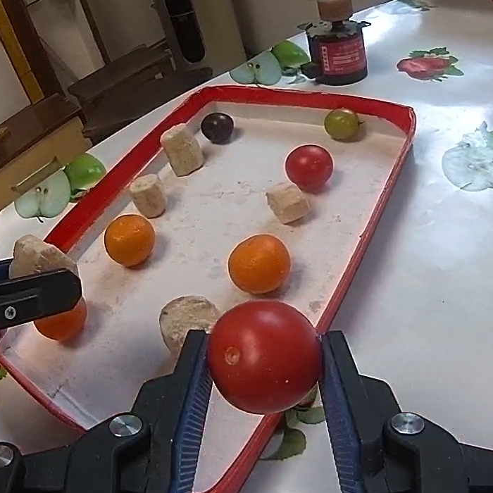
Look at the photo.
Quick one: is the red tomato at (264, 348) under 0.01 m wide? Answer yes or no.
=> No
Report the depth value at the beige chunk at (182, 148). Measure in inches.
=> 13.3 in
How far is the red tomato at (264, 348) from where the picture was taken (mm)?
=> 102 mm
